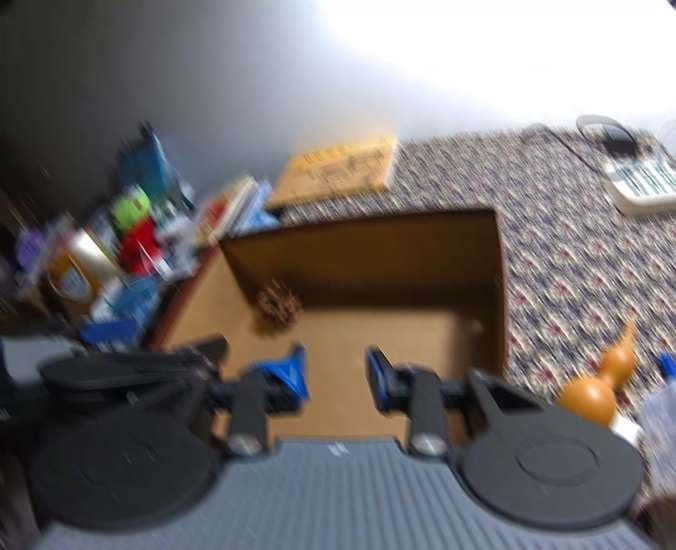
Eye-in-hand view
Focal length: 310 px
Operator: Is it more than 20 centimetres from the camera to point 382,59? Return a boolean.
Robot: True
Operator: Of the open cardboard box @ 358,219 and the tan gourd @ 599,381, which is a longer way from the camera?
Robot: open cardboard box
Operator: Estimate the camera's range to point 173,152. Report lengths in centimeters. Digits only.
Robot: 72.5
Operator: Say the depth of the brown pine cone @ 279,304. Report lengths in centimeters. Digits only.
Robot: 34.5
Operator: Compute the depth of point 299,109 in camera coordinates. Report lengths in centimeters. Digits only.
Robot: 57.7
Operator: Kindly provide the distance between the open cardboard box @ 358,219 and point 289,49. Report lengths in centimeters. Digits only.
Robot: 43.9
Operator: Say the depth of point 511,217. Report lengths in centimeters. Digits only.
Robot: 35.0
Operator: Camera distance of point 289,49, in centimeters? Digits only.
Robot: 48.0
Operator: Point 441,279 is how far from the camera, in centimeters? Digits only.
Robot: 30.9
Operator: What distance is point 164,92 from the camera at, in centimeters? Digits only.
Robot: 59.1
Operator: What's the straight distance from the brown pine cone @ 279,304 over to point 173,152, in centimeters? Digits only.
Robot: 65.4
